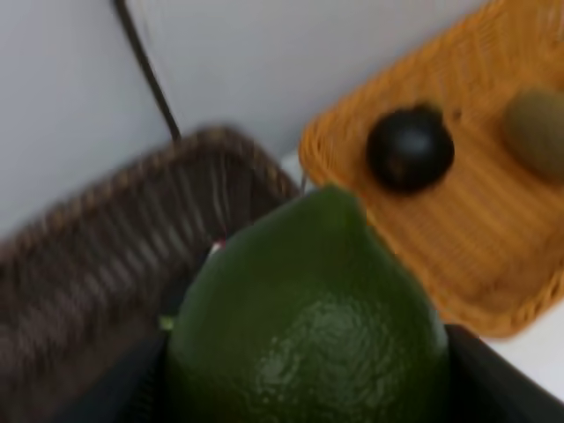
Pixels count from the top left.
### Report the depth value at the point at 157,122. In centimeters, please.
39.1cm

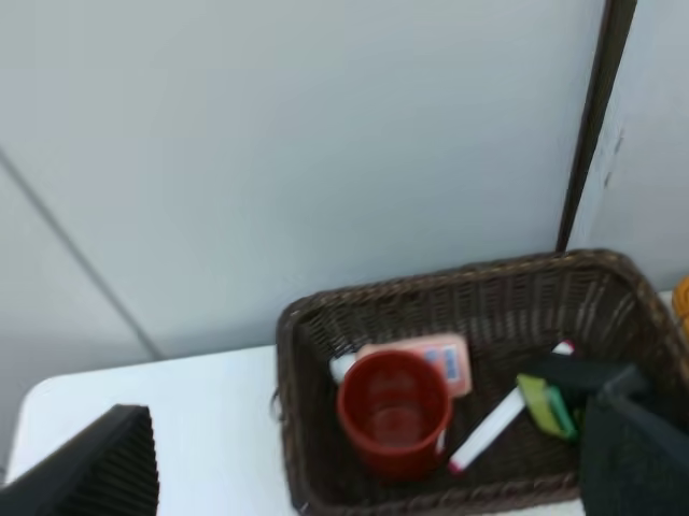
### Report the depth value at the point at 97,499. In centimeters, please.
9.1cm

